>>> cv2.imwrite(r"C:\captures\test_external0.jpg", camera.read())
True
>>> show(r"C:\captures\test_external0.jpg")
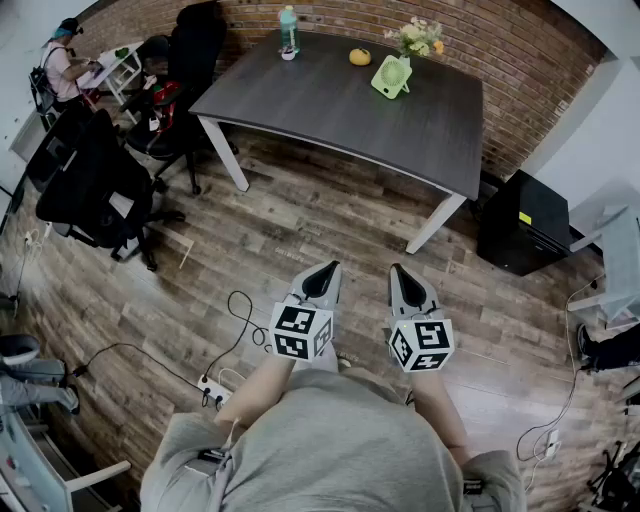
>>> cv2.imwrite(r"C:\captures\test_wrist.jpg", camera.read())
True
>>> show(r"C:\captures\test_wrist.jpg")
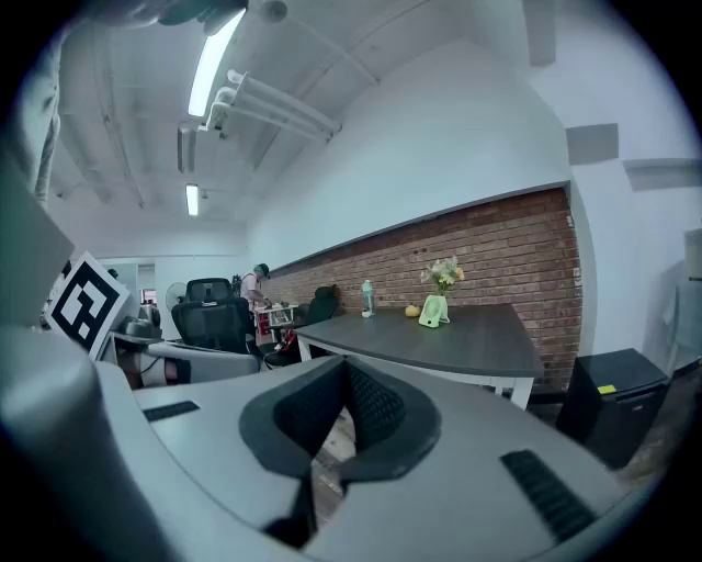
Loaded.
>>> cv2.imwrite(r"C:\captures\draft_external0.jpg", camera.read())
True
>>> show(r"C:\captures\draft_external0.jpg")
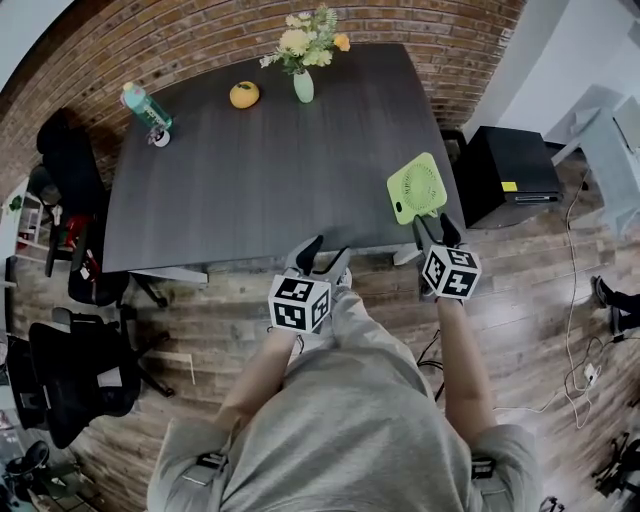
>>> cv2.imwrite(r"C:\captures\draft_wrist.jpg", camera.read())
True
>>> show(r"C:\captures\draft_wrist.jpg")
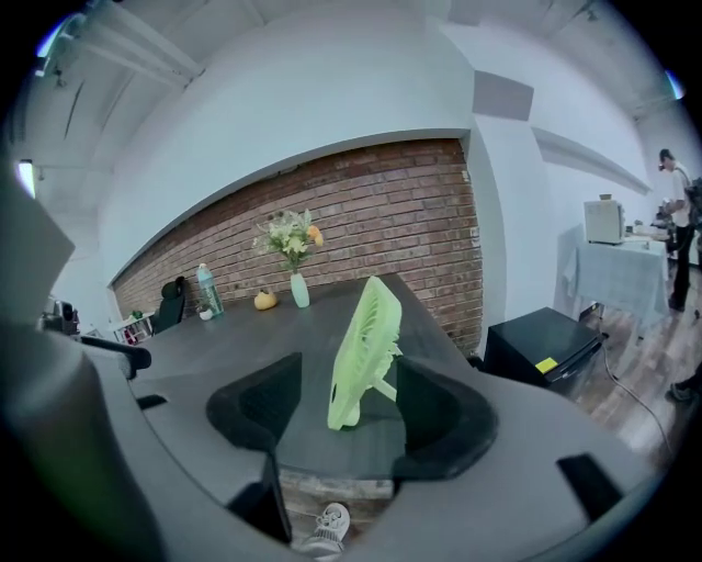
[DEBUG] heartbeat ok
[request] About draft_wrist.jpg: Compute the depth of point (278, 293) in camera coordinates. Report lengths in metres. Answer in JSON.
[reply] {"answer_m": 0.941}
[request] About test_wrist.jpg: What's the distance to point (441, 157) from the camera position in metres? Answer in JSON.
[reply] {"answer_m": 0.923}
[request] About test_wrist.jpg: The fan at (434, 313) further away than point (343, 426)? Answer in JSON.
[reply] {"answer": false}
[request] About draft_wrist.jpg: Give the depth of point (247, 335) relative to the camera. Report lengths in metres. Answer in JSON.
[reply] {"answer_m": 0.439}
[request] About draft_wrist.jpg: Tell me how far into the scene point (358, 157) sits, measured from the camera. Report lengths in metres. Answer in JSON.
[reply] {"answer_m": 0.758}
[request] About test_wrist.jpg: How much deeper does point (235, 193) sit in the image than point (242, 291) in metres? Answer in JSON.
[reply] {"answer_m": 0.760}
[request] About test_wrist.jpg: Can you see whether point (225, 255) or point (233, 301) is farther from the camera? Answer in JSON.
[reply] {"answer": "point (225, 255)"}
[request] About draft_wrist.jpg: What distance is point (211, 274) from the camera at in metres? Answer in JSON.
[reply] {"answer_m": 0.726}
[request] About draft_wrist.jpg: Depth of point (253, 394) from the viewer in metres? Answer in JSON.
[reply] {"answer_m": 0.050}
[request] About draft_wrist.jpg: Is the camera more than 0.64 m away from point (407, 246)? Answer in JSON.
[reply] {"answer": true}
